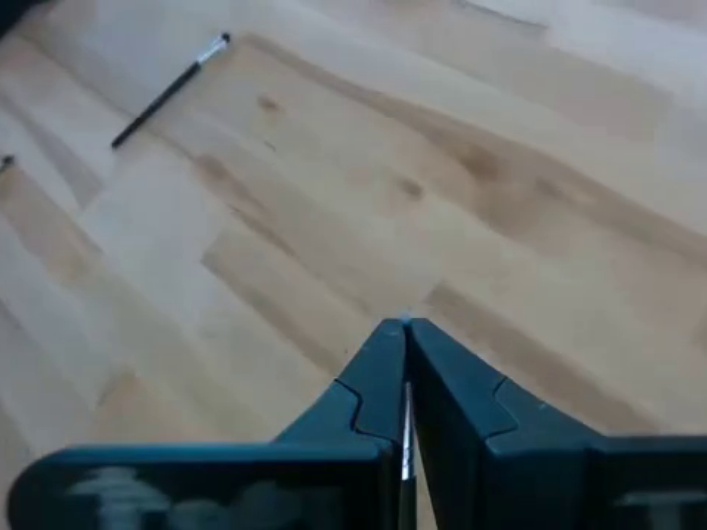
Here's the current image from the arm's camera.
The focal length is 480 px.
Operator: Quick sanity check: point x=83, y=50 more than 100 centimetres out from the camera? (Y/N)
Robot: N
